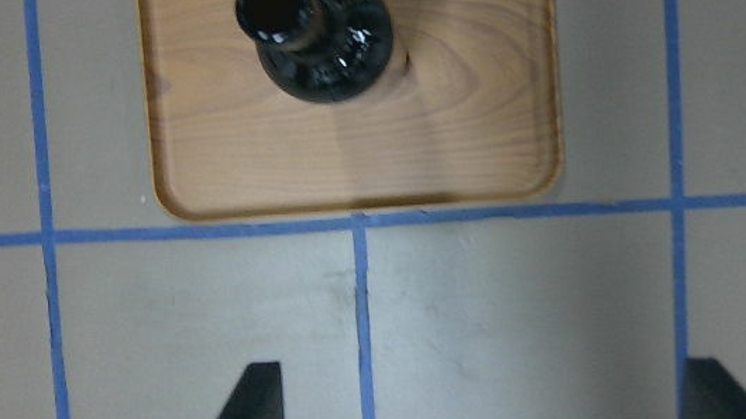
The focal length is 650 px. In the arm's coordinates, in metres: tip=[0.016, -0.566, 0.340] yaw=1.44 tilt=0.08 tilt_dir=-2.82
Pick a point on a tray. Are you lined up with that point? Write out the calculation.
Tray: at (466, 130)
Spot straight below the gripper: (458, 199)
Gap right in the picture ~ 0.006 m
Gap up in the picture ~ 0.052 m
Picture right, in the arm's axes = (cos(yaw), sin(yaw)) = (cos(1.44), sin(1.44)) = (0.130, 0.991)
Picture up, in the arm's axes = (-sin(yaw), cos(yaw)) = (-0.991, 0.130)
Move = gap right * picture right + gap up * picture up = 0.006 * (0.130, 0.991) + 0.052 * (-0.991, 0.130) = (-0.051, 0.013) m
Goal = tip + move = (0.016, -0.566) + (-0.051, 0.013) = (-0.035, -0.553) m
Distance to move = sqrt((-0.051)**2 + 0.013**2) = 0.053 m
Lined up (within 0.02 m)? 0.053 >= 0.02, so no
